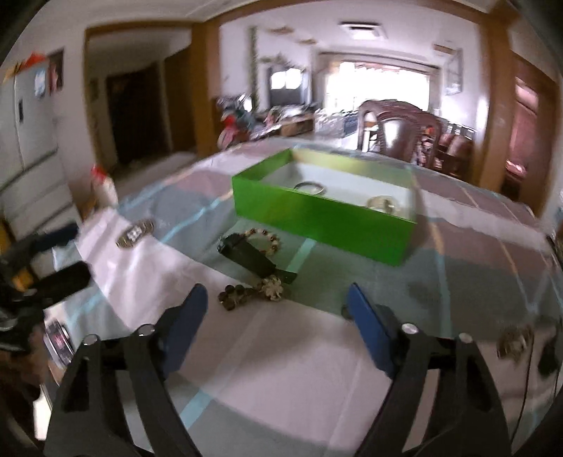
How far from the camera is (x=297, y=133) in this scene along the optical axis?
4.326m

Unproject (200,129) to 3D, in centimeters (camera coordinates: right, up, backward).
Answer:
(-125.5, 159.9, -306.5)

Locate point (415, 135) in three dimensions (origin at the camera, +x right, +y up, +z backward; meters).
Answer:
(0.651, 0.442, -0.812)

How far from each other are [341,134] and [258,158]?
4.517 meters

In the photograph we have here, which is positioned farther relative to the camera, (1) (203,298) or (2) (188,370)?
(2) (188,370)

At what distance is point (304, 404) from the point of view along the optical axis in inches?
5.33

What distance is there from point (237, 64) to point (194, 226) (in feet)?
12.686

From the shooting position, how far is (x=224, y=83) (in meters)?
2.896

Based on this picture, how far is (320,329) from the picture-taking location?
19.7 centimetres

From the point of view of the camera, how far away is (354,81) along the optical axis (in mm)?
4498

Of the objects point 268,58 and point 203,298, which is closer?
point 203,298

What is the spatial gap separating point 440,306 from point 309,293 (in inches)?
6.71

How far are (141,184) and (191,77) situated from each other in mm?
1835

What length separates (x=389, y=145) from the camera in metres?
0.904

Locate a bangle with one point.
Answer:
(310, 188)

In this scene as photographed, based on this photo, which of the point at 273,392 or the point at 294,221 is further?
the point at 294,221

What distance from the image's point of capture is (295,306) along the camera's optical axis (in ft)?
0.730

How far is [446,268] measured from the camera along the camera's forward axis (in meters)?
0.248
